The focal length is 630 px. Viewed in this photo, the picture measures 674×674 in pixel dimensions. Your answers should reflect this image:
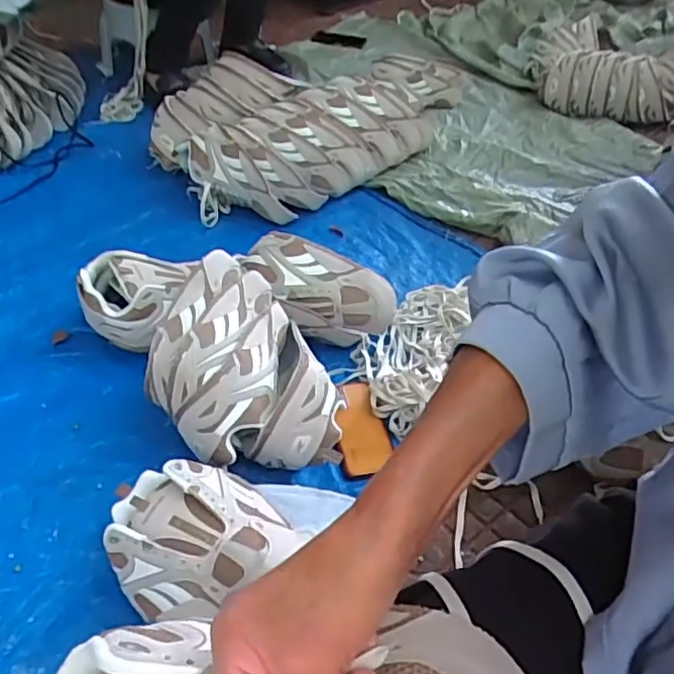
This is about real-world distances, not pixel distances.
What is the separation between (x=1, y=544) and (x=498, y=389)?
0.680 metres

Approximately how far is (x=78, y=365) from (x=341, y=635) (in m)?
0.828

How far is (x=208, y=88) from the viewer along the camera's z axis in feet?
4.312

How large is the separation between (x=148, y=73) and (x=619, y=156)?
116.4 centimetres

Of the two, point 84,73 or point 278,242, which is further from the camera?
point 84,73

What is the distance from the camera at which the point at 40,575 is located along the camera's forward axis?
2.335 feet

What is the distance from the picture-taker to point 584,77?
166.7 cm

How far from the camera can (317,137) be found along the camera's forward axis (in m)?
1.294

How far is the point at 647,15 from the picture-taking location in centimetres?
225.3

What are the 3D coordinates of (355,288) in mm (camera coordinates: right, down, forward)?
(28, -73, 931)

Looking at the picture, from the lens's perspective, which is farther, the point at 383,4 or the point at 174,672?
the point at 383,4

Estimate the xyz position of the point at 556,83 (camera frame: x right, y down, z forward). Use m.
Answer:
(0.586, -0.677, 1.674)

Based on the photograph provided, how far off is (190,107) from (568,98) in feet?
3.294

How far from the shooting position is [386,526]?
0.257 meters

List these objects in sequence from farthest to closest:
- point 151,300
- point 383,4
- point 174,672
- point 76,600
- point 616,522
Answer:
point 383,4, point 151,300, point 76,600, point 616,522, point 174,672

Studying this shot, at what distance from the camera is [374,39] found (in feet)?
6.361

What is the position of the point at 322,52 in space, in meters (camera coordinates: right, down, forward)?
(-0.043, -0.832, 1.836)

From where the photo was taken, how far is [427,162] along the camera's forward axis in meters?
1.425

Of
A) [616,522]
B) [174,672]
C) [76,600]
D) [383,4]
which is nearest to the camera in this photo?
[174,672]

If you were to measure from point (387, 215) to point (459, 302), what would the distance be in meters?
0.331

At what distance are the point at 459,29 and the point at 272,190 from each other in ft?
4.340

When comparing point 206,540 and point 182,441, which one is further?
point 182,441

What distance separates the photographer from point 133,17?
1515 millimetres
